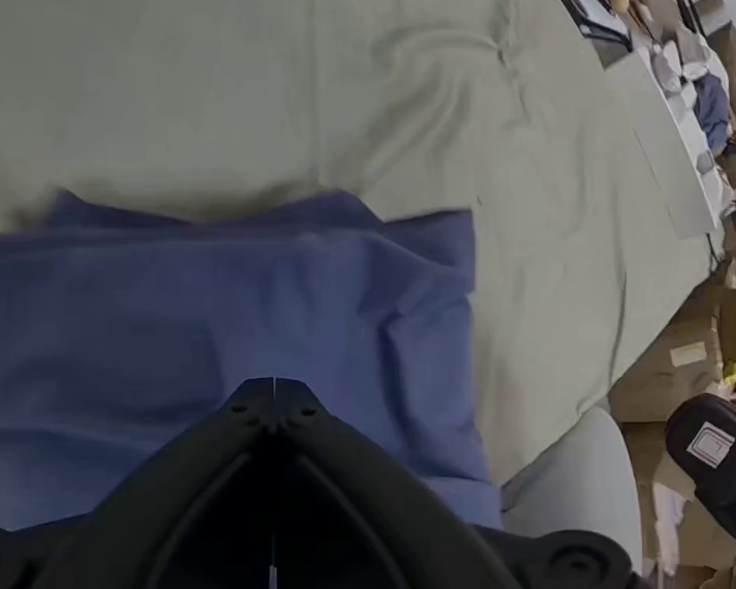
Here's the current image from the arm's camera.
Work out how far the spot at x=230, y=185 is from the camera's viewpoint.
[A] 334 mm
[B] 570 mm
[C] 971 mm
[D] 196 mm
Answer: D
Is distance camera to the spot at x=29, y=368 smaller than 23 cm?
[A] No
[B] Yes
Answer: B
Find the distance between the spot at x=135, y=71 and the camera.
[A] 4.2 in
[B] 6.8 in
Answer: B
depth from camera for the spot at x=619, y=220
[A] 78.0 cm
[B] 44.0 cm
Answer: B
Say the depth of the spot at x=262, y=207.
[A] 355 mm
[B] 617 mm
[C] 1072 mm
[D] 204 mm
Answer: D
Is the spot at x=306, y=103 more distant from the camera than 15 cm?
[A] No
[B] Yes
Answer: B
